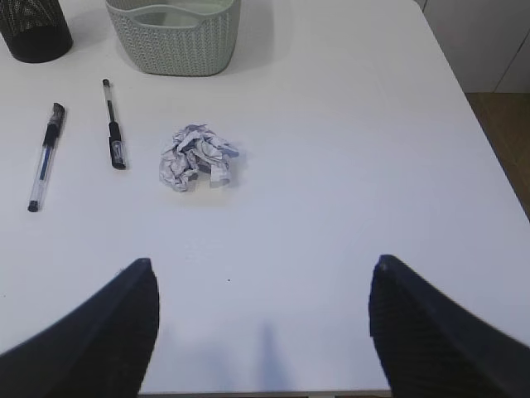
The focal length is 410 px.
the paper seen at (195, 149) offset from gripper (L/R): 6.0cm to the left
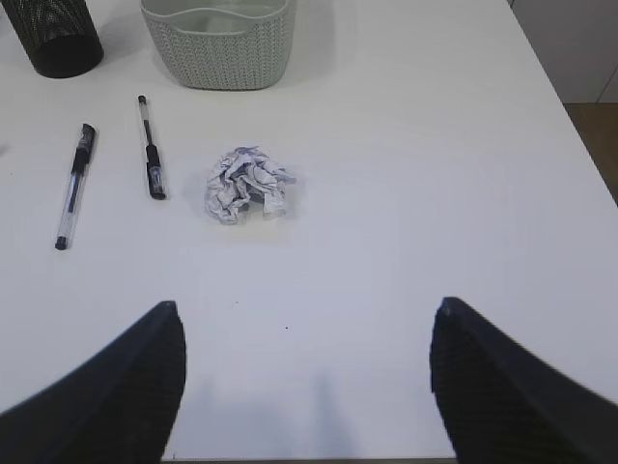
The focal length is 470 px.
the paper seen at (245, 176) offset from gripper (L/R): 4.6cm to the left
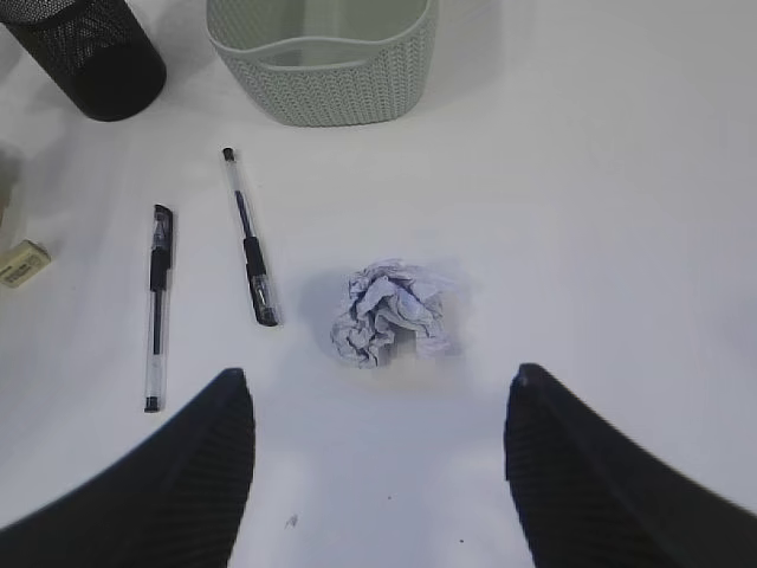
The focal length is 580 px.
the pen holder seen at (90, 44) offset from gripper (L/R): 19.5cm to the left
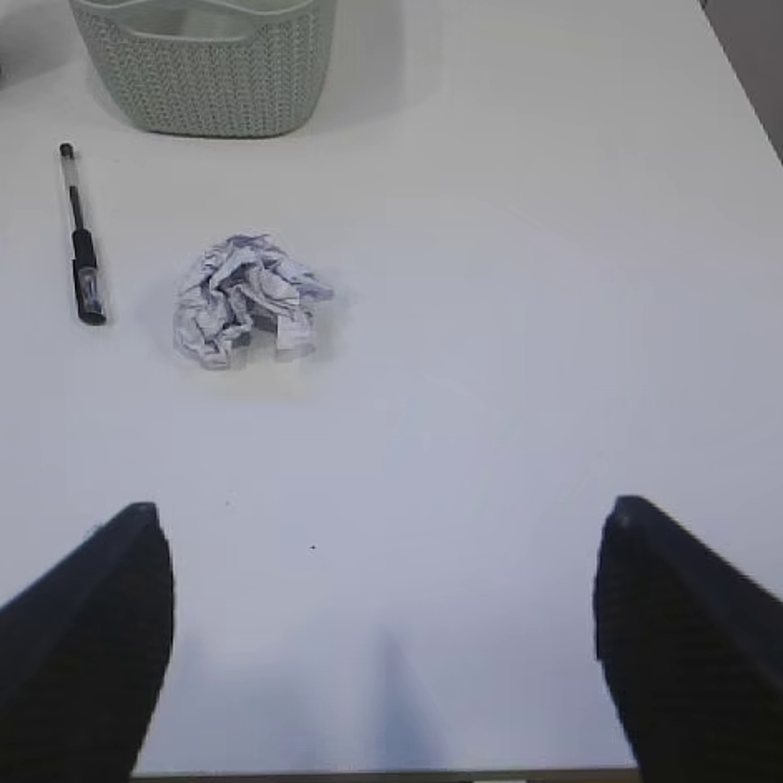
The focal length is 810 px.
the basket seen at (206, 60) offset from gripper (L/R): 9.1cm to the left
